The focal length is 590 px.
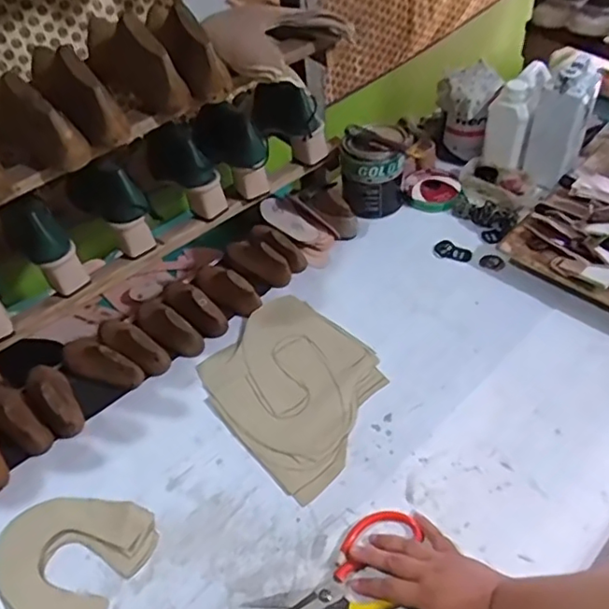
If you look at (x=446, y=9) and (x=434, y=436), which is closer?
(x=434, y=436)

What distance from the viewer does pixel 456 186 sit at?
105.2 centimetres

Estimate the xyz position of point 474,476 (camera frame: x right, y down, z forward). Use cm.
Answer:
(20.7, 21.0, 71.8)

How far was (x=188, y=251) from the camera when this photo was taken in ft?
3.994

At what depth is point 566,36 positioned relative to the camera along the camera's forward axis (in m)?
1.191

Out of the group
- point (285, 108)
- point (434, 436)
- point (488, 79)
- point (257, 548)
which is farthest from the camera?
point (488, 79)

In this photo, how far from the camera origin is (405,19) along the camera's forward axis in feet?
4.731

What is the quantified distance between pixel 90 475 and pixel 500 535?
0.510 meters

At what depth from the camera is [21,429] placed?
2.497 ft

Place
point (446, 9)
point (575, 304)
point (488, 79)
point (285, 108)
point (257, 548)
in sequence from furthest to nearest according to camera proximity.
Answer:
1. point (446, 9)
2. point (488, 79)
3. point (285, 108)
4. point (575, 304)
5. point (257, 548)

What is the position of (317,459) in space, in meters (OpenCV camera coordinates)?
(0.016, 0.196, 0.744)

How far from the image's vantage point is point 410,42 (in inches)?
59.17

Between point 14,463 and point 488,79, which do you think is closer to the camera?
point 14,463

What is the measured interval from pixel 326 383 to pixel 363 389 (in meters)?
0.052

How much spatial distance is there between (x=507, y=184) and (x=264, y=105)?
44.4cm

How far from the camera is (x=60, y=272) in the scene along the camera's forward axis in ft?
2.632

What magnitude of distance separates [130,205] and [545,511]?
66.5 centimetres

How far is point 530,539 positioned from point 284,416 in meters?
0.328

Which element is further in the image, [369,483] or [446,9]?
[446,9]

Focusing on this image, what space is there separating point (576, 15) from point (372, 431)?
1000 millimetres

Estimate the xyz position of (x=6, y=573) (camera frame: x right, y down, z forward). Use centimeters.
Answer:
(-34.5, 31.1, 68.0)

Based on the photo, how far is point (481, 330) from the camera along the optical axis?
84.3cm

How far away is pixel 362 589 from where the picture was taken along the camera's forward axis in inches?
24.83
